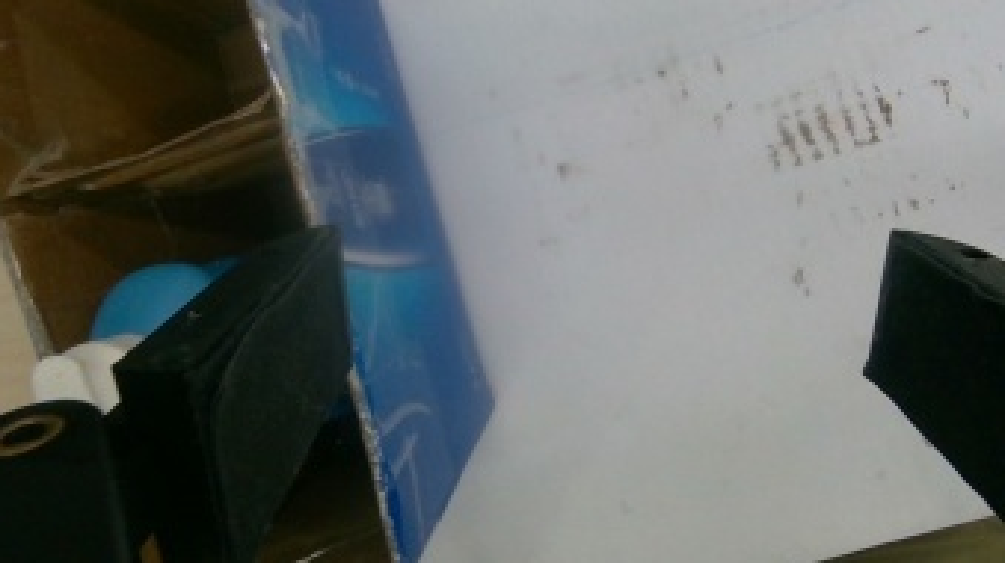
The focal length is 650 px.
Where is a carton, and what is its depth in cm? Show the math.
Position in the image: (392, 226)
Opposite edges: (20, 285), (419, 152)
Span in the image = √((419 − 20)² + (285 − 152)²) = 421 px
Real span ≈ 17.7 cm
Depth = focal length × real span ÷ span in the image = 650 × 17.7 ÷ 421 = 27.3 cm
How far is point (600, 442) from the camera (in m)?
0.367
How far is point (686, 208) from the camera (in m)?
0.360
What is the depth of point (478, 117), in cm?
36.1
